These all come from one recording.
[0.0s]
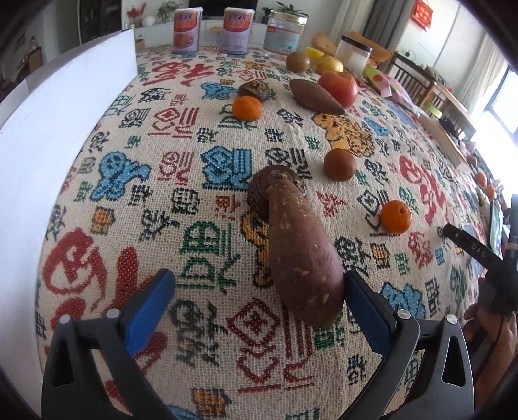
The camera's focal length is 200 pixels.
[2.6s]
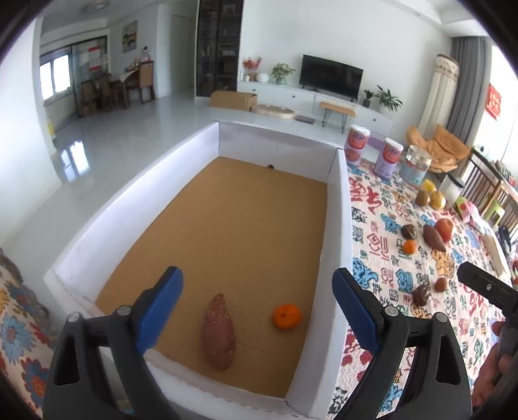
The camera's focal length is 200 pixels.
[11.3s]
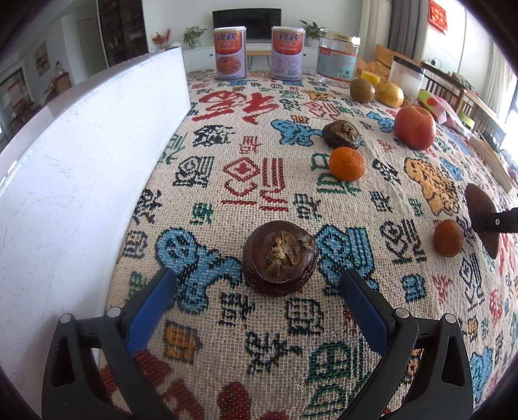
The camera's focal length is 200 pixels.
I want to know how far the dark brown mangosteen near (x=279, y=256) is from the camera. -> 9.3 cm
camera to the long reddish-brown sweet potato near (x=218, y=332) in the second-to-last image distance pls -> 19.7 cm
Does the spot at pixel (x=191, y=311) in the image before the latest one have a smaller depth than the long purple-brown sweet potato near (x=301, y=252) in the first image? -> no
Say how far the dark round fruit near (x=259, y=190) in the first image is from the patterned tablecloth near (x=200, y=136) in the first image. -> 9.6 cm
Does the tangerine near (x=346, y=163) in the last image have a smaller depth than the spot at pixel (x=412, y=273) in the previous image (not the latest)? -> yes
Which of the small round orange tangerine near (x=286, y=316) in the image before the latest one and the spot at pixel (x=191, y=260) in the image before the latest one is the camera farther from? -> the spot at pixel (x=191, y=260) in the image before the latest one
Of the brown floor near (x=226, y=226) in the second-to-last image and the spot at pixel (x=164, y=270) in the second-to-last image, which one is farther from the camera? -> the brown floor near (x=226, y=226) in the second-to-last image
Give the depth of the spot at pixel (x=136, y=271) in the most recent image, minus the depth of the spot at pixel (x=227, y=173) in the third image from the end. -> -4.9 cm
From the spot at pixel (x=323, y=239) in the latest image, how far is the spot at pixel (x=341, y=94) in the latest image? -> 32.3 cm
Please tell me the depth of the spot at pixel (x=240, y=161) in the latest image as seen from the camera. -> 17.5 cm
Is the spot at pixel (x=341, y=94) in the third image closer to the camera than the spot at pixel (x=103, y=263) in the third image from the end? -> no
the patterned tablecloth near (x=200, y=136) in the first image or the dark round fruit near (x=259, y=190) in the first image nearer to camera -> the dark round fruit
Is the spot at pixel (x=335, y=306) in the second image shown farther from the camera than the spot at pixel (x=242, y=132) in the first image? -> no
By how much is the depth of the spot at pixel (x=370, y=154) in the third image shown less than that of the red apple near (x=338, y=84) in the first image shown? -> 4.3 cm
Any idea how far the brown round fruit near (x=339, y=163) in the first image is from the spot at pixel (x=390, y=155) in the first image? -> 14.4 cm
